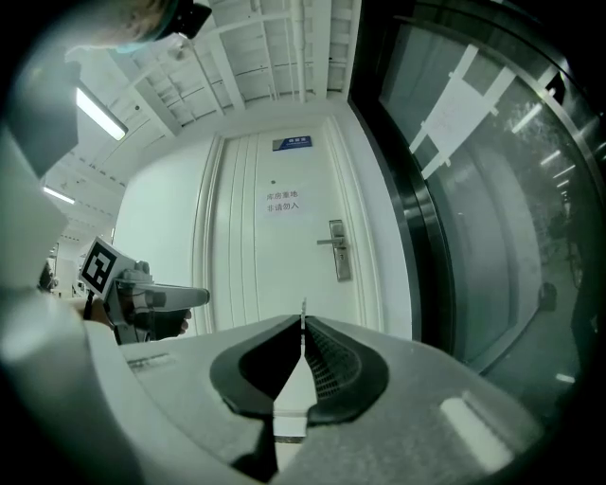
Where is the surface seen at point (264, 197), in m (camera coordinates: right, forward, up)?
(-0.233, 0.816, 0.264)

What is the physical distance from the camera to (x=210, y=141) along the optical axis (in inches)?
36.11

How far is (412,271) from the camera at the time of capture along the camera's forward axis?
62.2 cm

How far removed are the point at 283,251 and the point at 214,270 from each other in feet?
1.41

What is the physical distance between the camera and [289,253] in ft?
2.46

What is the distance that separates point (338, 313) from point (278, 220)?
1.939 ft

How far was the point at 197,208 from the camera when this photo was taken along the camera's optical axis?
771 mm

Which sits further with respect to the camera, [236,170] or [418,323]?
[236,170]

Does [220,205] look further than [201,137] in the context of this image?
No

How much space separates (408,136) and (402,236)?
0.57 m

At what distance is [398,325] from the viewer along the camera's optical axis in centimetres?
60.4

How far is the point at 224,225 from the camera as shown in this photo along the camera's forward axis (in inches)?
31.31

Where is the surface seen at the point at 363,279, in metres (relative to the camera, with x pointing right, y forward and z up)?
(0.294, 0.663, -0.190)

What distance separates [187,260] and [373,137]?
1.42 metres

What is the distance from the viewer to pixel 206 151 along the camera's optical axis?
2.934 ft

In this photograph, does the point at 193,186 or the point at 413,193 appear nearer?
the point at 413,193

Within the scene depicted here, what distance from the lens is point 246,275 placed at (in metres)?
0.74

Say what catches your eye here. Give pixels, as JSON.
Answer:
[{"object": "key", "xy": [303, 308]}]
